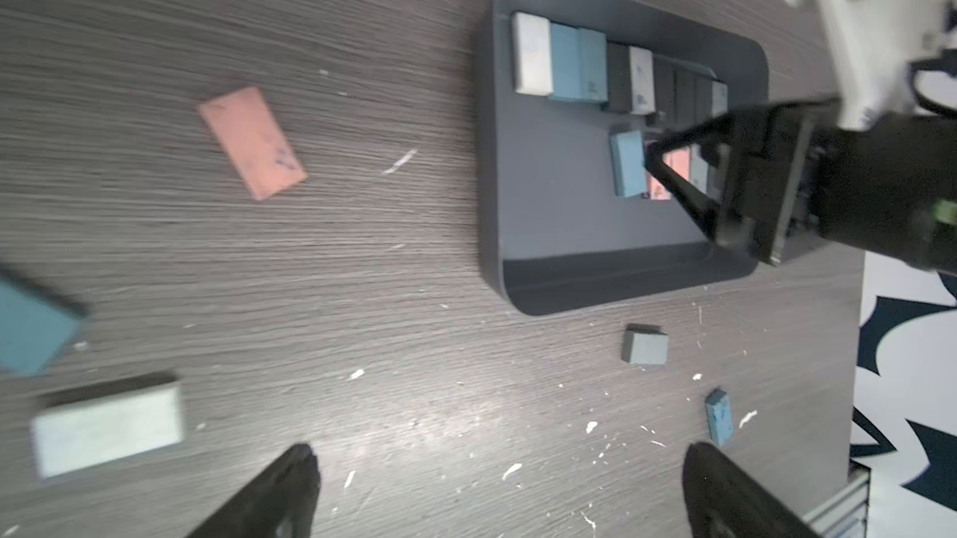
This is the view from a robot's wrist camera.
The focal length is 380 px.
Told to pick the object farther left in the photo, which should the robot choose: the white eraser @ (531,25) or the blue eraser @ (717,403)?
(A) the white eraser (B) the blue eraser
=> A
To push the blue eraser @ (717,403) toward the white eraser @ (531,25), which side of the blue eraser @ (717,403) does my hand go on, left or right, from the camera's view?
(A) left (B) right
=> B
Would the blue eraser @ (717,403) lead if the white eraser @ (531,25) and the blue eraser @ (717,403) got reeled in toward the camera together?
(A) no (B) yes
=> A
